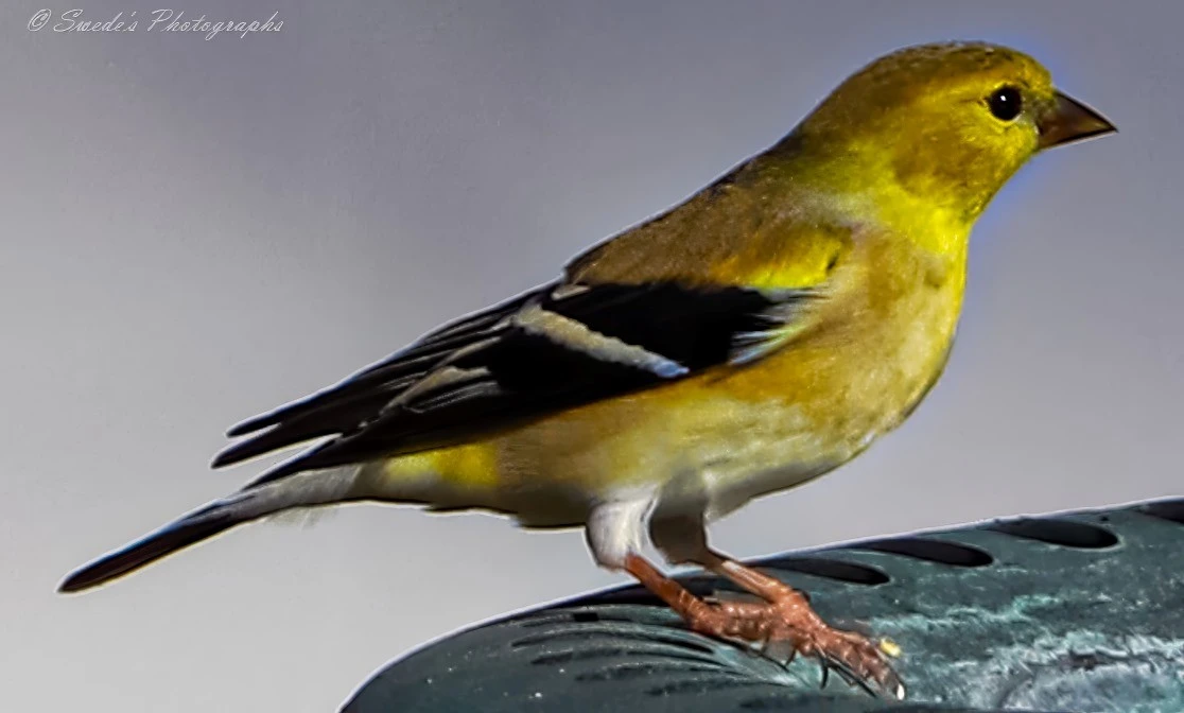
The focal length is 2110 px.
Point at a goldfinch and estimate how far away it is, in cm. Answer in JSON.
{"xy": [693, 348], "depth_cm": 21.9}
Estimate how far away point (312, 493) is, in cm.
22.8
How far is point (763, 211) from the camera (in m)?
0.229
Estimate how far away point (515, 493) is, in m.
0.226
